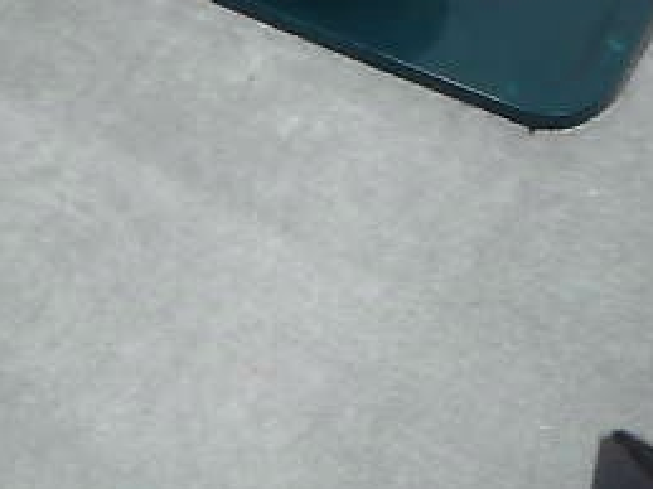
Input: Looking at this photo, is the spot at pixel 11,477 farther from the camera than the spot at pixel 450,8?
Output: No
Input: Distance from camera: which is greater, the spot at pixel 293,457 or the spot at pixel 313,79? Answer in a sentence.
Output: Measured from the camera, the farther of the spot at pixel 293,457 and the spot at pixel 313,79 is the spot at pixel 313,79.
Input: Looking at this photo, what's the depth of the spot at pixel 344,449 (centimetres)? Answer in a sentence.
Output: Along the camera's viewing axis, the spot at pixel 344,449 is 36.5cm out.
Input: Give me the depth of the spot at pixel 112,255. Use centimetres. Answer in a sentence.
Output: Seen from the camera, the spot at pixel 112,255 lies at a depth of 39.6cm.
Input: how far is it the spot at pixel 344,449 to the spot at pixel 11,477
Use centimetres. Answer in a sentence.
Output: The distance of the spot at pixel 344,449 from the spot at pixel 11,477 is about 10.8cm.
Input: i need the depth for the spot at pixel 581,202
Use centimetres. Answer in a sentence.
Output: Seen from the camera, the spot at pixel 581,202 lies at a depth of 40.2cm.
